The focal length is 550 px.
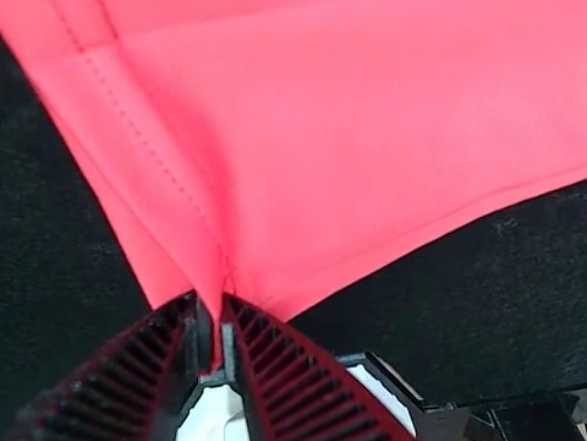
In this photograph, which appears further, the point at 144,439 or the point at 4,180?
the point at 4,180

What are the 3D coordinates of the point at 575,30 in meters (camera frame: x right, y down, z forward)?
(0.071, -0.048, 0.145)

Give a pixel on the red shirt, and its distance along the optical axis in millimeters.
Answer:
[373, 102], 144 millimeters

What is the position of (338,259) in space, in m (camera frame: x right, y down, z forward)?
(0.014, 0.012, 0.171)

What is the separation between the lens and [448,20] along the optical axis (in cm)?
13.6

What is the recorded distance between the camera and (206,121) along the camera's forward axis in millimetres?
137

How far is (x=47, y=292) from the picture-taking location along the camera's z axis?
181 mm

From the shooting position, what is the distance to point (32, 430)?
0.269 ft

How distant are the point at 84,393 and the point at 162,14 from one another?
0.266 ft

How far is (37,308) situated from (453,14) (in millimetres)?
155

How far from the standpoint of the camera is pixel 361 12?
131 millimetres

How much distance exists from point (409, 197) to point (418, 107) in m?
0.03

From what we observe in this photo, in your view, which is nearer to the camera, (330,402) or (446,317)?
(330,402)

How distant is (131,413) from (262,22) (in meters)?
0.09

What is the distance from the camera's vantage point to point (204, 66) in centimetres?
12.9

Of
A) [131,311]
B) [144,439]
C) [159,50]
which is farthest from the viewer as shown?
[131,311]

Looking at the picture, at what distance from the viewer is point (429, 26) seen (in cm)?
13.6

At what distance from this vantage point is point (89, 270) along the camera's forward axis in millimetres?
176
